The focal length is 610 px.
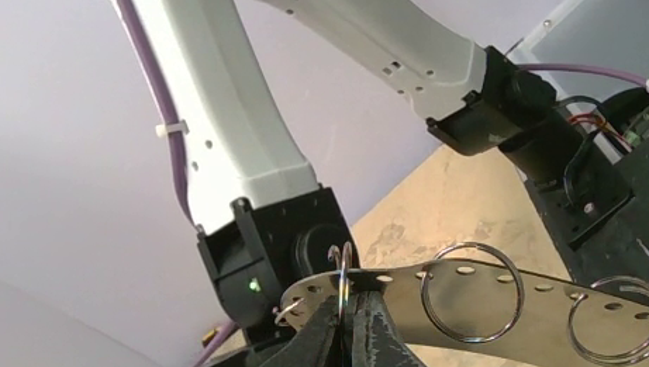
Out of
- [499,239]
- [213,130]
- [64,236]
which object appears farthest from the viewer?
[64,236]

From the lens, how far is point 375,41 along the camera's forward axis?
1.446 ft

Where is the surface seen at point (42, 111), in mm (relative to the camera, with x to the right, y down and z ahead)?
(-382, -97, 871)

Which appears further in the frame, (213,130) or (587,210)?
(587,210)

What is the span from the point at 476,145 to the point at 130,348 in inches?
32.39

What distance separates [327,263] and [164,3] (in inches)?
6.44

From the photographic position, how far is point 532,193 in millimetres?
583

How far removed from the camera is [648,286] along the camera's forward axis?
0.39m

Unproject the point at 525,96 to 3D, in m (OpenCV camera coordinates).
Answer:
(0.165, -0.071, 0.483)

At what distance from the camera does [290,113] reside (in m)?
0.86

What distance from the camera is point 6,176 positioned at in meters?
0.93

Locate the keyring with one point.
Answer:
[518, 300]

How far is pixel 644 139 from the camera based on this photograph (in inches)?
19.45

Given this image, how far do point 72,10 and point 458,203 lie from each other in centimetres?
53.7

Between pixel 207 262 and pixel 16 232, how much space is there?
753 mm

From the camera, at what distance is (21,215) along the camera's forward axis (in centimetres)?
96.2

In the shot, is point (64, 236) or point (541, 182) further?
point (64, 236)

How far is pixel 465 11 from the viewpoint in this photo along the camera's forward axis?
0.78 meters
